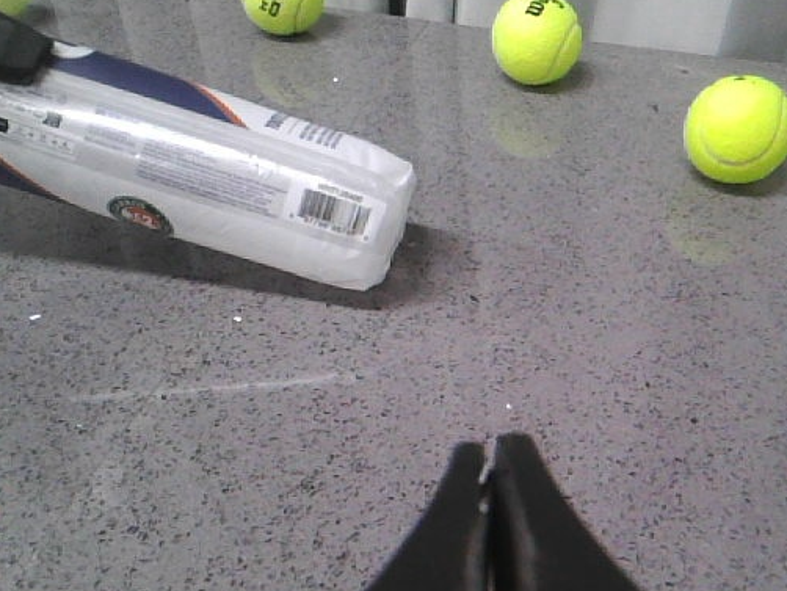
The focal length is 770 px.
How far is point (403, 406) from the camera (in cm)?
34.1
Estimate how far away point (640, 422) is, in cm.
34.1
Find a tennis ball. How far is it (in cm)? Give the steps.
Location: (742, 119)
Opposite edges: (739, 76), (739, 182)
Size in the image = 182 - 76 = 106 px
True size ≈ 6.5 cm
Depth = focal length * true size / size in the image = 770 * 6.5 / 106 = 47.2 cm
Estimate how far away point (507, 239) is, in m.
0.443
